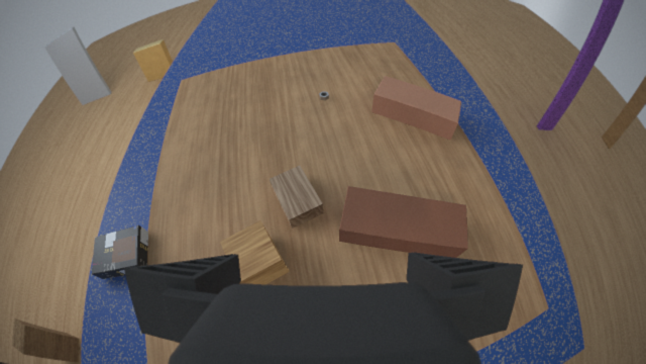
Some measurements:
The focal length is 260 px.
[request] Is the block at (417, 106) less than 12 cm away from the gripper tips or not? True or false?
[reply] False.
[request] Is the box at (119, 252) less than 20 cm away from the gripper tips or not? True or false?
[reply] False.
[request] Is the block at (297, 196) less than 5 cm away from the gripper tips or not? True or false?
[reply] False.
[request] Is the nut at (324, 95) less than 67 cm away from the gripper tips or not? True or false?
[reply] True.
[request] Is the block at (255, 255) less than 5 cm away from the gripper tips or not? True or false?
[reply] False.
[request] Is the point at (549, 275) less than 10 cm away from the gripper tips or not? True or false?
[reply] False.
